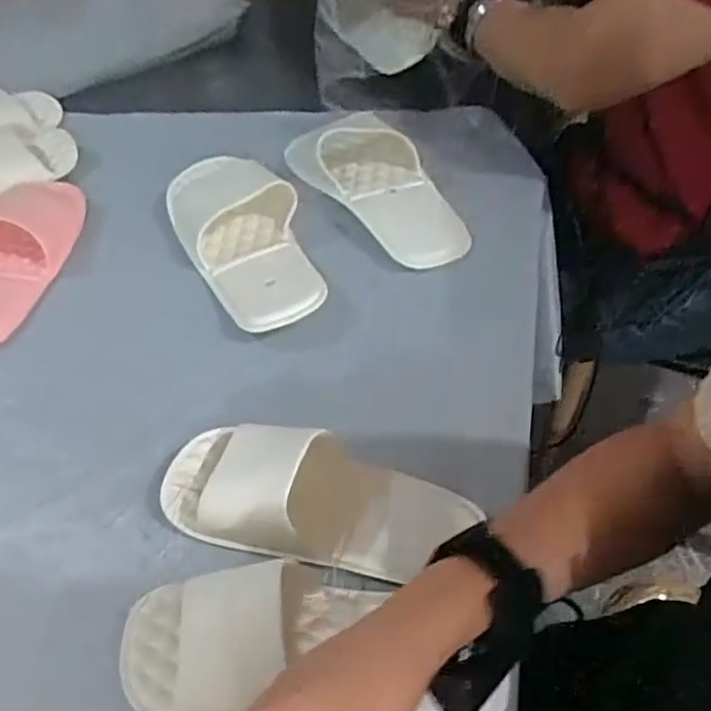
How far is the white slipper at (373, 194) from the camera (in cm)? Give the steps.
Opposite edges: (319, 127), (466, 254)
True span parallel to the image plane: about 19.9 cm
Apparent span = sqrt((466 - 319)^2 + (254 - 127)^2) = 194 px
Focal length: about 670 px
Distance = focal length * true span / apparent span = 670 * 19.9 / 194 = 68.7 cm
